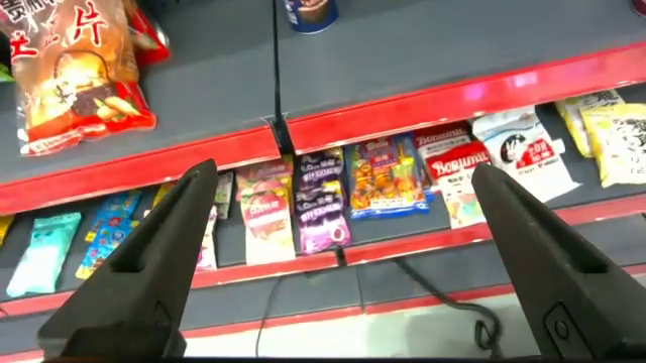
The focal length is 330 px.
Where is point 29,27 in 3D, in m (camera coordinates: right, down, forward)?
(-0.346, -0.190, 0.386)

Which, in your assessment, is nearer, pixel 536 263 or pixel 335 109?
pixel 536 263

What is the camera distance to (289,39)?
0.418 m

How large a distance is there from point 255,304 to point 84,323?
1058 mm

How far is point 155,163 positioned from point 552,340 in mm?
394

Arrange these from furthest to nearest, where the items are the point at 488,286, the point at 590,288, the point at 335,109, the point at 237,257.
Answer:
the point at 488,286, the point at 237,257, the point at 335,109, the point at 590,288

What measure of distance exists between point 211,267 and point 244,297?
0.379m

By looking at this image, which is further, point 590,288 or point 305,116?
point 305,116

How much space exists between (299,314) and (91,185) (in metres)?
0.762

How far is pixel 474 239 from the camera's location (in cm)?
67.3

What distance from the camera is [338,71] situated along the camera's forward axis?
365 millimetres

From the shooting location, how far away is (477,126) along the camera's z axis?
0.696 m

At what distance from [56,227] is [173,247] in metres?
0.998

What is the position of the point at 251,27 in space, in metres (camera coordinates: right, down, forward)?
(-0.099, -0.221, 0.450)

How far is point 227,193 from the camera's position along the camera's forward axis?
803 millimetres

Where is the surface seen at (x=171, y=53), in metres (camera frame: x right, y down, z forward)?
(-0.216, -0.191, 0.464)

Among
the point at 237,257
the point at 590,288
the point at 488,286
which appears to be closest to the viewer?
the point at 590,288

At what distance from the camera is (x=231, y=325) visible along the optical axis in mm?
1039

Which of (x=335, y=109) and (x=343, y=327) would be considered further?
(x=343, y=327)

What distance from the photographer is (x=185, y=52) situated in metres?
0.457

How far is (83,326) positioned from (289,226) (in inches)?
25.64

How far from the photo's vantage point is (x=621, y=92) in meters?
0.726

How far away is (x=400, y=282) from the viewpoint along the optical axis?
39.39 inches
